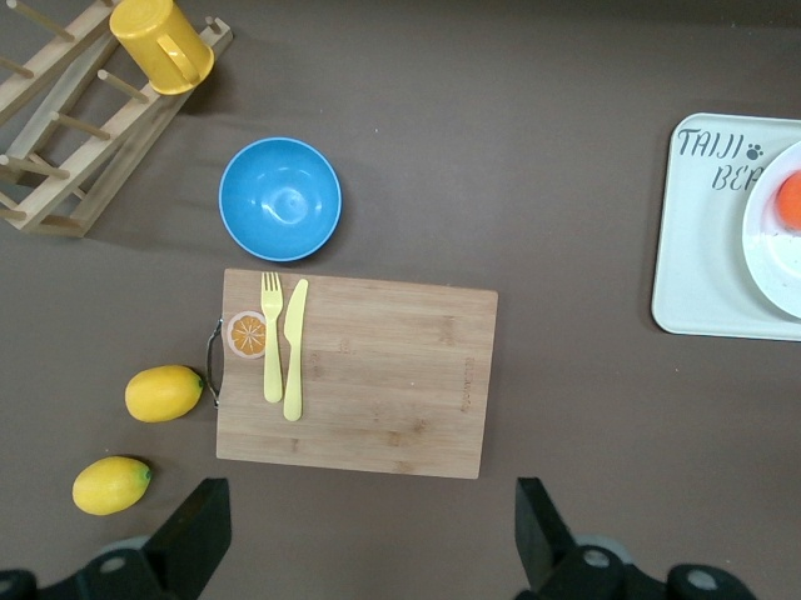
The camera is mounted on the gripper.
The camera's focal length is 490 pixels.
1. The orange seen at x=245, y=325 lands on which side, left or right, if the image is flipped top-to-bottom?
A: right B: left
B: left
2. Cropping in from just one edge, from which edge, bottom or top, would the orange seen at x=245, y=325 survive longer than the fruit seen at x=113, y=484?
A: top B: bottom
B: bottom
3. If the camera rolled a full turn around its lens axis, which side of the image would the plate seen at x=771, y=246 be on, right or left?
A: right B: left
A: right
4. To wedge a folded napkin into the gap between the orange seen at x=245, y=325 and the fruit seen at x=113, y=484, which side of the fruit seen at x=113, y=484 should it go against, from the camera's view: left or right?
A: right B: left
A: right
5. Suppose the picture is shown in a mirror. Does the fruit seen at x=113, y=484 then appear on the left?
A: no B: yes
A: no
